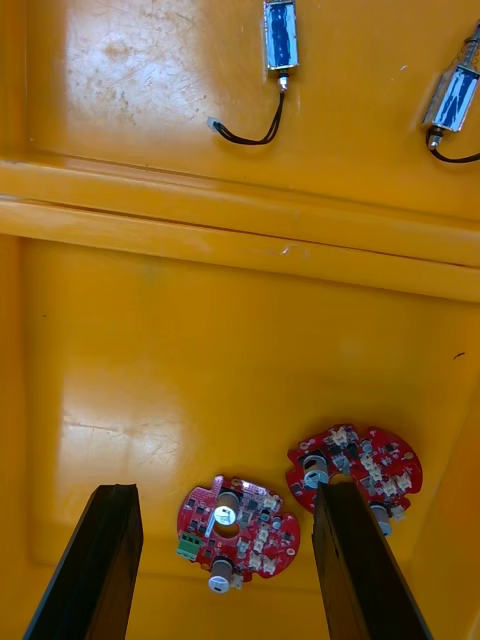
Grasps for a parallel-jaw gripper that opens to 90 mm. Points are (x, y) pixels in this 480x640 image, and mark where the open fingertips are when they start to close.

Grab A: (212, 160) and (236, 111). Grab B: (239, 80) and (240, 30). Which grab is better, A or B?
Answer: A

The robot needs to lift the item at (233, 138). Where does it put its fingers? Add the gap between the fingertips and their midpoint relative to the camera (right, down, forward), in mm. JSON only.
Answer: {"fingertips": [[245, 111], [245, 169]], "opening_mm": 29, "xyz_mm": [8, -91, 209]}

